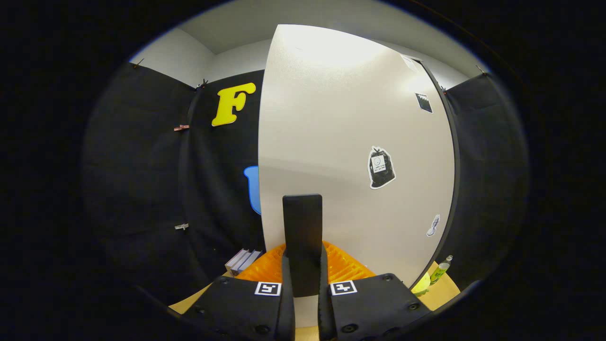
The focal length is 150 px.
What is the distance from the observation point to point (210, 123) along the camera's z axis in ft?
2.457

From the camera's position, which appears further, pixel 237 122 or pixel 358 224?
pixel 237 122

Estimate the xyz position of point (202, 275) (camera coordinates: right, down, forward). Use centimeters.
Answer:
(-67.6, 74.4, 62.7)

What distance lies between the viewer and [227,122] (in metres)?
0.749

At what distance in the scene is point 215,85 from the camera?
2.494 ft

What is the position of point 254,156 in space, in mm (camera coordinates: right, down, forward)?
(-249, -117, 730)

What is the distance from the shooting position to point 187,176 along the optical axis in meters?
0.712

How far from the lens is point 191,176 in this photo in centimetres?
72.1

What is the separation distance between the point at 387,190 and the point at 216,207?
2.610 ft

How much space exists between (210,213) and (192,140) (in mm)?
517

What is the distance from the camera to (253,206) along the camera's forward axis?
71.0 cm

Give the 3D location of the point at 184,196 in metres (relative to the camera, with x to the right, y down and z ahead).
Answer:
(-0.711, 0.135, 0.705)

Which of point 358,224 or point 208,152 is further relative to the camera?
point 208,152

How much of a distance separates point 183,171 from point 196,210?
27.1 centimetres

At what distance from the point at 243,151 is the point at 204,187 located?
317 millimetres

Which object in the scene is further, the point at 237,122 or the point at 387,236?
the point at 237,122

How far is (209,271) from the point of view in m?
0.662

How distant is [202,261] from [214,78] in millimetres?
1506

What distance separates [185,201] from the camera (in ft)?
2.306

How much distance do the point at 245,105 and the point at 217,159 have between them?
1.237 ft

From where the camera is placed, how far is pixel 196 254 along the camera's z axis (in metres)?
0.671
